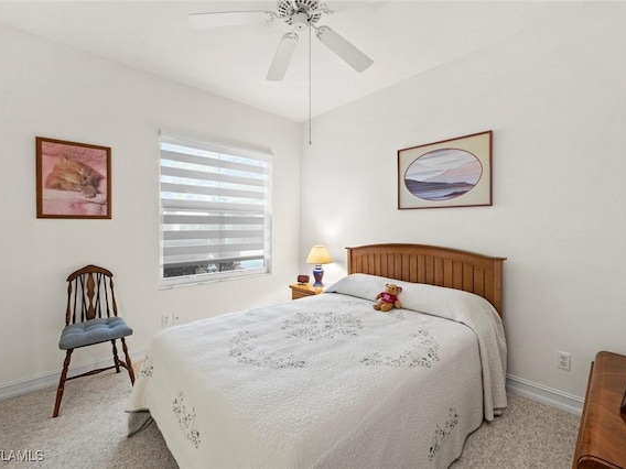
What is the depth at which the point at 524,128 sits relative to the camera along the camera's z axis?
6.98 ft

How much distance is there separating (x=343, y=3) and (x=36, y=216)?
8.74 feet

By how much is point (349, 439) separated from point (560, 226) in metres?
1.98

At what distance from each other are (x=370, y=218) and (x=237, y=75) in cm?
192

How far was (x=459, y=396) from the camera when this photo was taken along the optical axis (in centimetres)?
158

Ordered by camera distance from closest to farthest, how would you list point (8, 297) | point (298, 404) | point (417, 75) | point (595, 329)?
1. point (298, 404)
2. point (595, 329)
3. point (8, 297)
4. point (417, 75)

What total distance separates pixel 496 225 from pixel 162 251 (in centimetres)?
299

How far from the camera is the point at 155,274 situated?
290 centimetres

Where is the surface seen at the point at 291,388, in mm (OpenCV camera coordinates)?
(-85, 625, 1212)

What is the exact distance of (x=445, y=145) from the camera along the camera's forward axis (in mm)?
2554

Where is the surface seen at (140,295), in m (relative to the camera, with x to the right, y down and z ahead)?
(-1.60, 0.57, 2.81)

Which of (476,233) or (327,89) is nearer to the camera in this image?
(476,233)

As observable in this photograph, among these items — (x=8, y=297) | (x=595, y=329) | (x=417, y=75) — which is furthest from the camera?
(x=417, y=75)

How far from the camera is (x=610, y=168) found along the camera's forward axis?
1.79 m

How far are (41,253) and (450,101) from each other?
3.51 metres

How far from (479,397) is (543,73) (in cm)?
223

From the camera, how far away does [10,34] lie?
219cm

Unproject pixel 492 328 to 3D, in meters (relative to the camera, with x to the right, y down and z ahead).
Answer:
(1.21, 0.64, 1.97)

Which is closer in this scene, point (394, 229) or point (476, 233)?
point (476, 233)

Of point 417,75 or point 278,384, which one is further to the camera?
point 417,75

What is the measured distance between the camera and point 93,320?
2.37 metres

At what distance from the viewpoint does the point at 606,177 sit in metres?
1.80

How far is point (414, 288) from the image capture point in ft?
7.76
